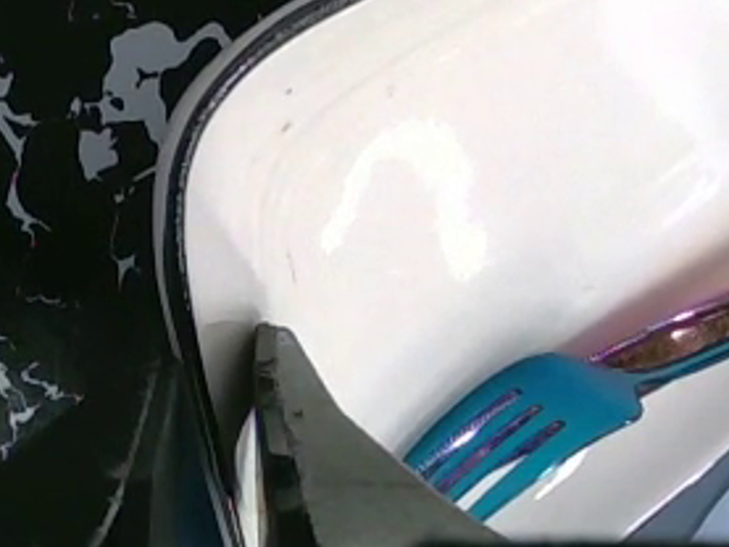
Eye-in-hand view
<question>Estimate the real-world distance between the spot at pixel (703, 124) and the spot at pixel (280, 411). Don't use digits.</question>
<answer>fifteen centimetres</answer>
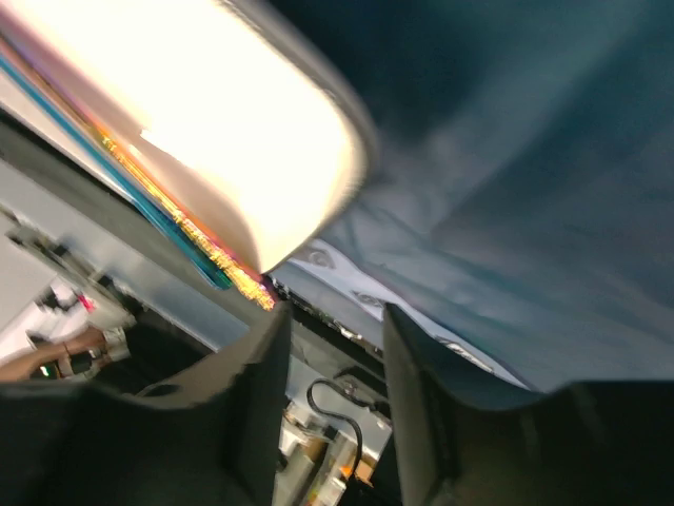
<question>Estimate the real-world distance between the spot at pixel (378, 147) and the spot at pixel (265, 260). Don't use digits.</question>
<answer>eight centimetres</answer>
